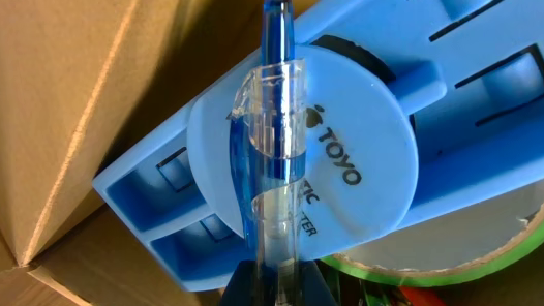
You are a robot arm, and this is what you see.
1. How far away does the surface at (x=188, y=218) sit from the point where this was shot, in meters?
0.095
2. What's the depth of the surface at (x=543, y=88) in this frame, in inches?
2.7
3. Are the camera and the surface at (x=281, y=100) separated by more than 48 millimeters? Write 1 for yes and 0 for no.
1
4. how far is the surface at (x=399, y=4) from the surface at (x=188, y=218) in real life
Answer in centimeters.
7.5
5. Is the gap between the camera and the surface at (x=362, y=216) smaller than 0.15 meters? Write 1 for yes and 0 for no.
1
